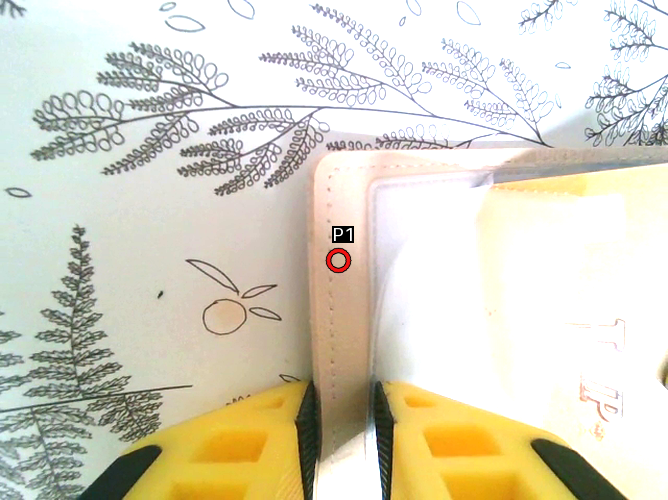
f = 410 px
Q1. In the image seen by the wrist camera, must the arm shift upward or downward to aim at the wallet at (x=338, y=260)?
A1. up

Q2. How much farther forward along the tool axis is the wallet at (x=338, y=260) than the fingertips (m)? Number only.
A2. 0.006

